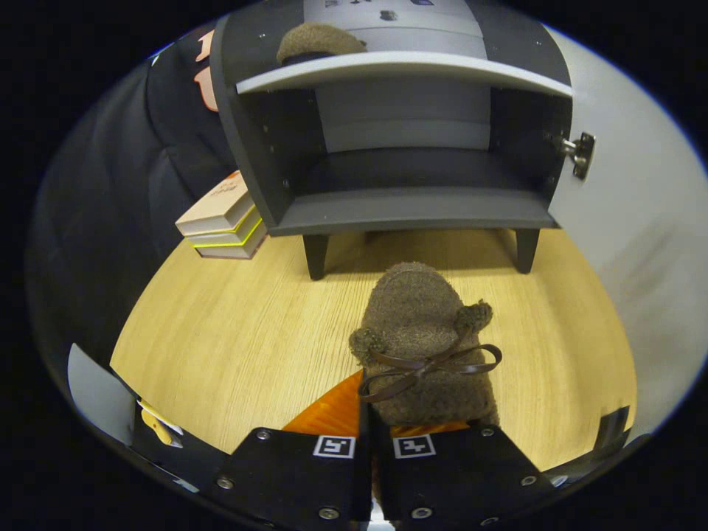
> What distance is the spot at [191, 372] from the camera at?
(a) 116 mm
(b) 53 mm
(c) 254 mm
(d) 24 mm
c
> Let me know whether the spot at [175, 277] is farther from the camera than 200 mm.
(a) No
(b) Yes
b
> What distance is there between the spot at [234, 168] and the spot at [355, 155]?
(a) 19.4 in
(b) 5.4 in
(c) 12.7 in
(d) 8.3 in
a
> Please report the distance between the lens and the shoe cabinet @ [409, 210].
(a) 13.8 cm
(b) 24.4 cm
b
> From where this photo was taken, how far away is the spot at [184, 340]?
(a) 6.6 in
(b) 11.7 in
b
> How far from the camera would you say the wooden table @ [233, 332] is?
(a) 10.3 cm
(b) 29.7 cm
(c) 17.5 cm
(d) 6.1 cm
b
